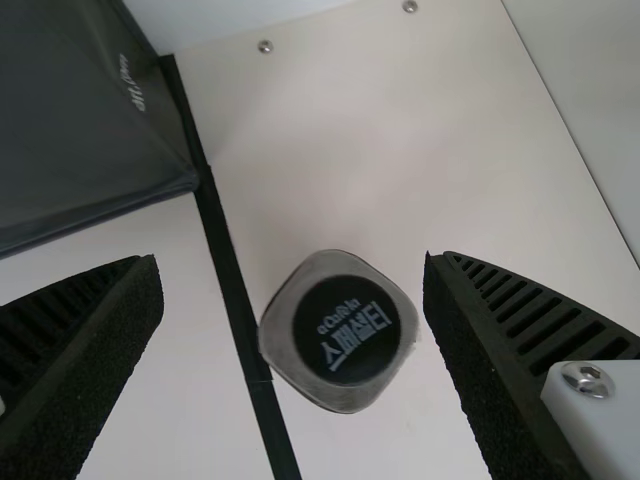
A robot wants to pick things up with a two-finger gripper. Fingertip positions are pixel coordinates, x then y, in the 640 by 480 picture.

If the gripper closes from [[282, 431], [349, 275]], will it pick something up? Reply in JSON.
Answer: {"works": false, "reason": "finger_hits_object"}

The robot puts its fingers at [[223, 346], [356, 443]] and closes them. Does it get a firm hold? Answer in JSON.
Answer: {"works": false, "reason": "slips"}

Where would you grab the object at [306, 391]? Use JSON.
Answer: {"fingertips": [[263, 276], [409, 382]]}

